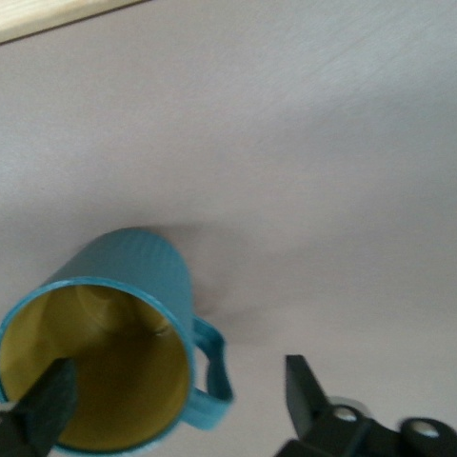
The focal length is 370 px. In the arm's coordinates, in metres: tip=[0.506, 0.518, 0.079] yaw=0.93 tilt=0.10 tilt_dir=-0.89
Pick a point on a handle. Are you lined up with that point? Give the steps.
Handle: pixel (208, 407)
Where the gripper would land: (180, 364)
Offset right in the picture ≈ 0.012 m
Offset up in the picture ≈ -0.016 m
Picture right, in the arm's axes = (cos(yaw), sin(yaw)) = (cos(0.93), sin(0.93)) = (0.598, 0.802)
Picture up, in the arm's axes = (-sin(yaw), cos(yaw)) = (-0.802, 0.598)
Move = offset right * picture right + offset up * picture up = 0.012 * (0.598, 0.802) + (-0.016) * (-0.802, 0.598) = (0.020, 0.000) m
New position = tip + move = (0.506, 0.518) + (0.020, 0.000) = (0.526, 0.518) m
Length of the move = sqrt(0.020^2 + 0.000^2) = 0.02000 m
Lined up (within 0.02 m)? 0.02000 >= 0.02, so no
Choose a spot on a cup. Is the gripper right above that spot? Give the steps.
Cup: pixel (114, 313)
Where the gripper would land: (180, 364)
Offset right in the picture ≈ -0.046 m
Offset up in the picture ≈ -0.004 m
Picture right, in the arm's axes = (cos(yaw), sin(yaw)) = (cos(0.93), sin(0.93)) = (0.598, 0.802)
Picture up, in the arm's axes = (-sin(yaw), cos(yaw)) = (-0.802, 0.598)
Move = offset right * picture right + offset up * picture up = -0.046 * (0.598, 0.802) + (-0.004) * (-0.802, 0.598) = (-0.024, -0.039) m
New position = tip + move = (0.506, 0.518) + (-0.024, -0.039) = (0.482, 0.479) m
Length of the move = sqrt((-0.024)^2 + (-0.039)^2) = 0.046 m
Lined up (within 0.02 m)? 0.046 >= 0.02, so no
